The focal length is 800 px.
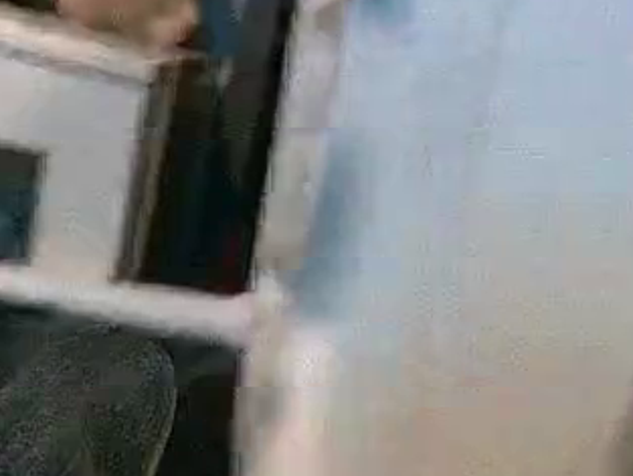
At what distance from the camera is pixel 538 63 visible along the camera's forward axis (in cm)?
8.4

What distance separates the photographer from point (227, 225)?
0.711 metres

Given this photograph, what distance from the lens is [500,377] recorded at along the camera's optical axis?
8.9 cm

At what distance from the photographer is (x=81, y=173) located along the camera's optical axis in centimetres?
62.4

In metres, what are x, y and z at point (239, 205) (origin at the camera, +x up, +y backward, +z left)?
(0.026, -0.707, 0.065)

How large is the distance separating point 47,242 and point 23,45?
5.65 inches

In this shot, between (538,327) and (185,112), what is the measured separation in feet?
2.018

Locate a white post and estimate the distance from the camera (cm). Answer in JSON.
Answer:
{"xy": [512, 345], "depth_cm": 8.8}

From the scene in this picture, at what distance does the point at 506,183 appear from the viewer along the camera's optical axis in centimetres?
8.5

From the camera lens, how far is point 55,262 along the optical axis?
631mm

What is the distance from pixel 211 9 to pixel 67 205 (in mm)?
315

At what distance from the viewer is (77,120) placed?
0.617 metres

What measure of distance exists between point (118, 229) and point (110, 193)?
0.029 meters

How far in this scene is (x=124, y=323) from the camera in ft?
1.953

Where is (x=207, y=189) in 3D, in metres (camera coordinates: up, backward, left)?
(0.040, -0.706, 0.093)
